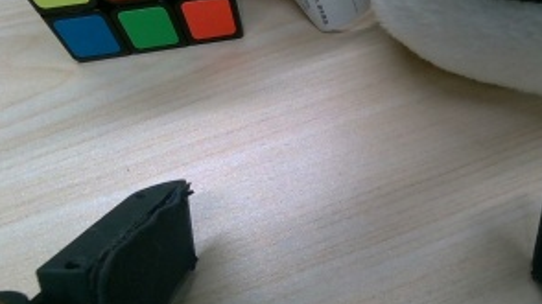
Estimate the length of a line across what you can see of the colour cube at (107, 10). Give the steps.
Actual size ~ 5.5 cm
Endpoints: (37, 10), (236, 10)
Apparent size = 236 - 37 = 199 px
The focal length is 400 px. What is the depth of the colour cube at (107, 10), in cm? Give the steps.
Distance = focal length * actual size / apparent size = 400 * 5.5 / 199 = 11.1 cm
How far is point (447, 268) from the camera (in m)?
0.100
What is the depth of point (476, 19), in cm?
8.2
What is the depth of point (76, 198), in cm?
10.9
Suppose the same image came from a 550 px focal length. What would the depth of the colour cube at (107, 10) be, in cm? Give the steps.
Distance = focal length * actual size / apparent size = 550 * 5.5 / 199 = 15.2 cm
